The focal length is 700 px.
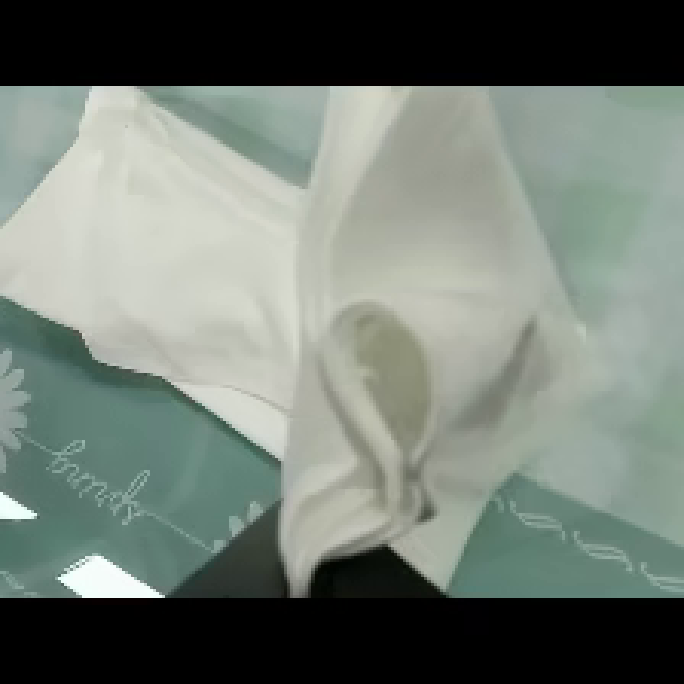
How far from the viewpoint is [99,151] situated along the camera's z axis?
19.68 inches

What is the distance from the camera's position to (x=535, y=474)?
0.375 m

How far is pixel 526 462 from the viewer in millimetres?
377

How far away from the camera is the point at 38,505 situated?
21.67 inches

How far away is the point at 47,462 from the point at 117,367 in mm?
103

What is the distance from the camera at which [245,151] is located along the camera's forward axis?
461 millimetres

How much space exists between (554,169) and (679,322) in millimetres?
100

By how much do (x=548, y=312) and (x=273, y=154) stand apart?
20.1 cm

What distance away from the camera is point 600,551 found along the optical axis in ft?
1.179

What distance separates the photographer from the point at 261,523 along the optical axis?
0.172 meters

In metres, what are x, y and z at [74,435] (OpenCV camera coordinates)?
(-0.169, 0.041, 0.534)

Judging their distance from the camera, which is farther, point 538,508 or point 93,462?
point 93,462

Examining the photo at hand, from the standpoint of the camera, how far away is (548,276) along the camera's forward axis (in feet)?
1.212

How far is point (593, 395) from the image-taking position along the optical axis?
0.360 metres

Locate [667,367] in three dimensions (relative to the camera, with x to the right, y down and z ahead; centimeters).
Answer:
(18.2, -0.6, 34.5)

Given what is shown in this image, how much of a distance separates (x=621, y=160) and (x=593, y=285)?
0.063 metres

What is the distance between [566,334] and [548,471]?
0.073m

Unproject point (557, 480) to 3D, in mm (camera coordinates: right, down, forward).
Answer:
(137, 53, 370)

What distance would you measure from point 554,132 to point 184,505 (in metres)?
0.325

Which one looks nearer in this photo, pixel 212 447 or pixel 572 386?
pixel 572 386

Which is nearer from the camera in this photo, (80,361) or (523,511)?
(523,511)
